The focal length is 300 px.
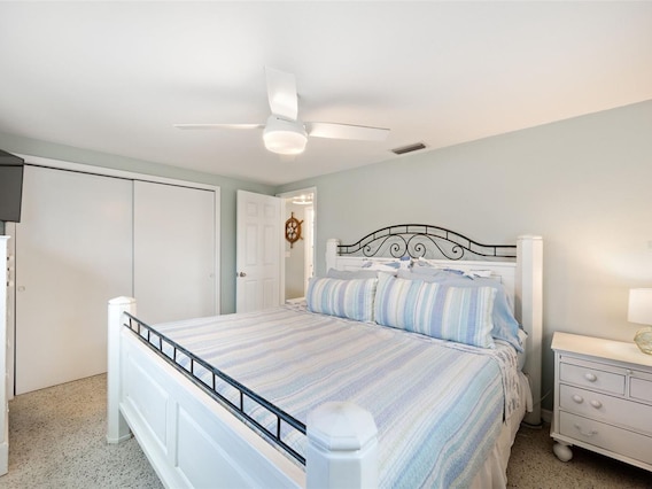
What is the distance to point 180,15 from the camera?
1259 mm

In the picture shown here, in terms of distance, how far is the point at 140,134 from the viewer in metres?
2.57

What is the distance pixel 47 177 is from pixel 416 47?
11.1 feet

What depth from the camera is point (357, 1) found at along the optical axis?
3.93 ft

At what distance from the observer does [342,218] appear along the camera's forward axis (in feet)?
12.3

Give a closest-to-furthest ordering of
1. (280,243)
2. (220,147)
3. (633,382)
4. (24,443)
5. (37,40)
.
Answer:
(37,40)
(633,382)
(24,443)
(220,147)
(280,243)

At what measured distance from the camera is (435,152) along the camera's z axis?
9.64 feet

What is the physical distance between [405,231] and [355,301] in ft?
3.75

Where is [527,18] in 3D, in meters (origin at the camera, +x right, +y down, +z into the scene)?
(0.86, -0.96, 1.28)

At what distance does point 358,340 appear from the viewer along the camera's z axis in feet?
6.34

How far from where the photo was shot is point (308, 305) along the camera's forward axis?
8.94 feet

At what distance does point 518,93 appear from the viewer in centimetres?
187

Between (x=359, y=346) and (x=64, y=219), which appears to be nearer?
(x=359, y=346)

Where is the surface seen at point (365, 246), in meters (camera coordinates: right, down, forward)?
(0.46, 0.02, 3.50)

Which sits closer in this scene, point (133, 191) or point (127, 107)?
point (127, 107)

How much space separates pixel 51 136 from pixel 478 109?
11.7 feet

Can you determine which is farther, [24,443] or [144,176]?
[144,176]

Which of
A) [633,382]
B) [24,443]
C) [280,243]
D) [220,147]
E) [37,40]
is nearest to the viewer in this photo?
[37,40]

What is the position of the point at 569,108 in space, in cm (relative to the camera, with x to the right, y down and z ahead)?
(166, -93, 206)

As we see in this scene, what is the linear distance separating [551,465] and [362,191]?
9.17 ft

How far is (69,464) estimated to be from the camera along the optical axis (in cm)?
178

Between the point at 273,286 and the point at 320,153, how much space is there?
2.25 m

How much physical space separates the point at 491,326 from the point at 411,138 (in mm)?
1645
